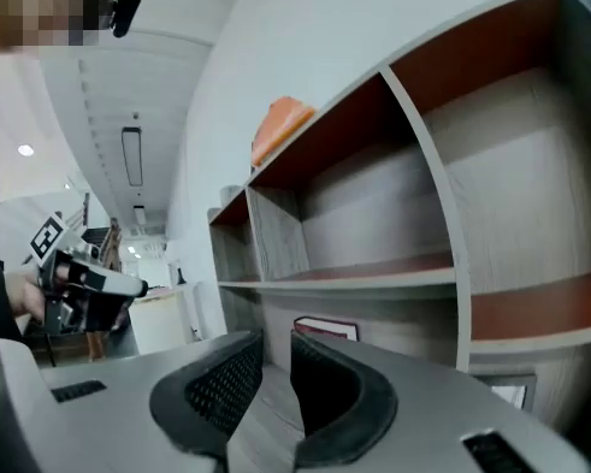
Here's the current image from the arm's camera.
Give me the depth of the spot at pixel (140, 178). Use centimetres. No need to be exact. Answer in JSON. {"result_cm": 193}
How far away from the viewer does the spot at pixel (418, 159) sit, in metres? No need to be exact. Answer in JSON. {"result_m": 0.25}
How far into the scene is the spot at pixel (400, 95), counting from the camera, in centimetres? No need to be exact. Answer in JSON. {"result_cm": 14}
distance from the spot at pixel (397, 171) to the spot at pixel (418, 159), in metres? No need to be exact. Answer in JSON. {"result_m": 0.04}
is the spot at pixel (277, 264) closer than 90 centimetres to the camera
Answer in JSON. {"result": true}
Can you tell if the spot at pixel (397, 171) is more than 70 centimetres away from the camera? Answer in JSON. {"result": false}
